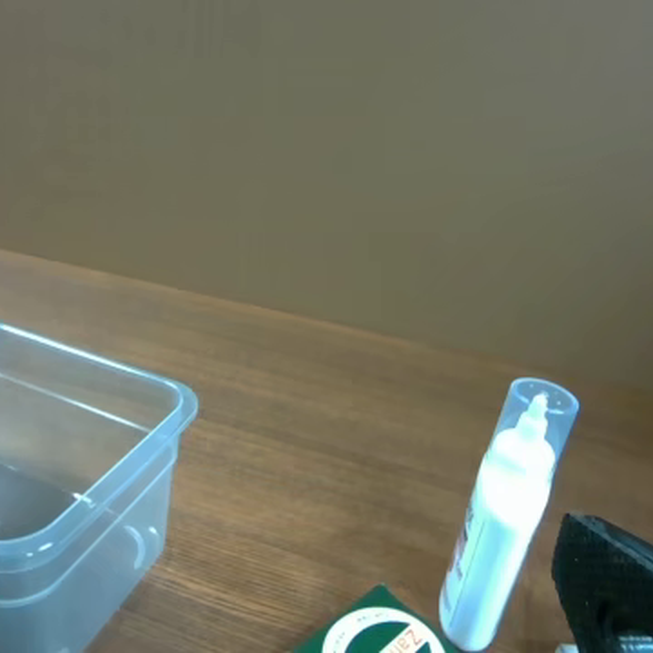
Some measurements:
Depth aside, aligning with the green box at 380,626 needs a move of 4.2 cm right and 16.8 cm down.
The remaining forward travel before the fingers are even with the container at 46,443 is 22.7 cm.
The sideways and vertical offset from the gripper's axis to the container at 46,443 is 15.2 cm left and 14.7 cm down.
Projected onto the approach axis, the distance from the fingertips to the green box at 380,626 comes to 11.7 cm.
